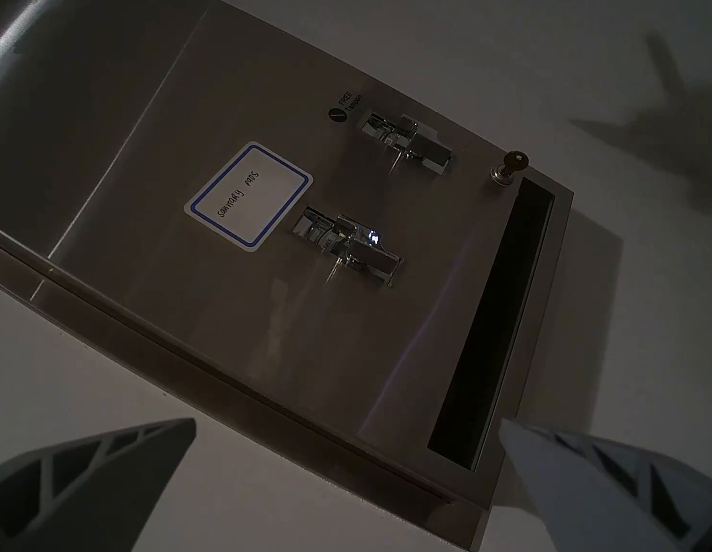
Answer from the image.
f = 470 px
* **the surface at (129, 380) depth from viewpoint (millimetres):** 268
* **foreground pick, the surface at (208, 524) vs the surface at (466, 72):** surface at (208, 524)
* **distance from camera to the surface at (609, 435) (millimetres):** 391
* **farther from camera (the surface at (547, 127) vs the surface at (561, 273)):** surface at (547, 127)
* **the surface at (297, 519) depth (from camera) (millimetres):** 293
* **real distance the surface at (609, 435) to the surface at (129, 380) (millimetres):** 388
